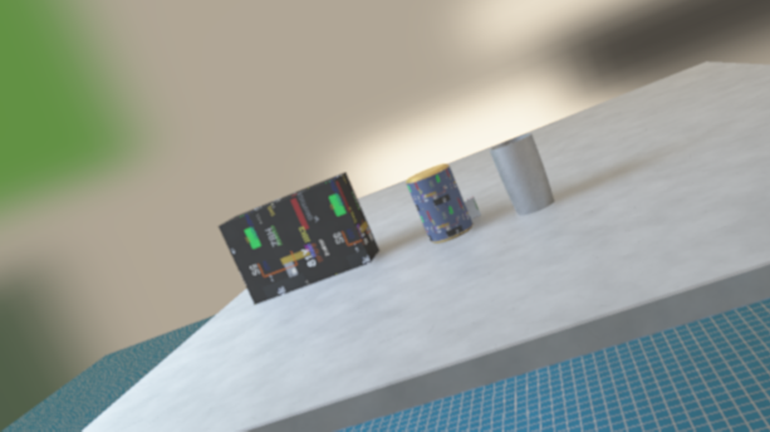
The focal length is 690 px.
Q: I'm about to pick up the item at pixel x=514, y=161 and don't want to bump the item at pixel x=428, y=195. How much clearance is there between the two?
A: 7.0 centimeters
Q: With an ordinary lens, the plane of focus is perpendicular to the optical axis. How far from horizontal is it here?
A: 82 degrees
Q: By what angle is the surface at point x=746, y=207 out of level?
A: 0 degrees
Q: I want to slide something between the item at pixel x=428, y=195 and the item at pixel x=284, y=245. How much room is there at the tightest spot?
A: 11.0 centimeters
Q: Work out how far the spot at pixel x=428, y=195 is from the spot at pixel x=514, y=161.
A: 14.1 centimeters
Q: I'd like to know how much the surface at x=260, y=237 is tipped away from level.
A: 90 degrees
